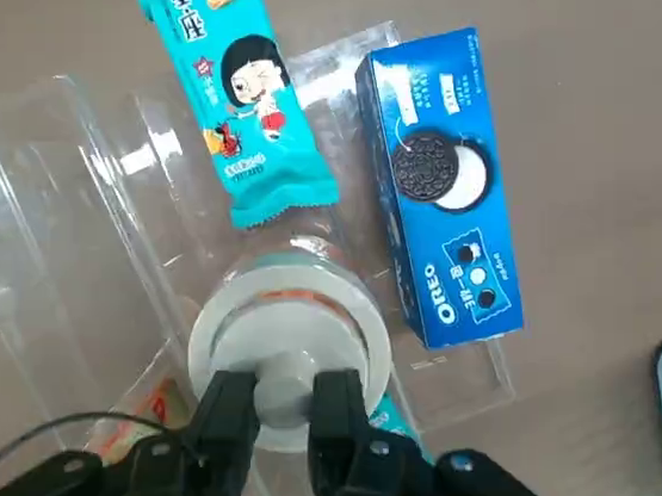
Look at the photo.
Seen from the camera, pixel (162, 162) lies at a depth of 325 millimetres.
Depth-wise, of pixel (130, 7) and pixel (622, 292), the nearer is pixel (130, 7).
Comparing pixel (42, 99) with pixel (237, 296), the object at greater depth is pixel (42, 99).
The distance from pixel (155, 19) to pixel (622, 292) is 379 millimetres.
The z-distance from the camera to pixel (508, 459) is 391 millimetres.
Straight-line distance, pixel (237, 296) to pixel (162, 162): 196 millimetres.
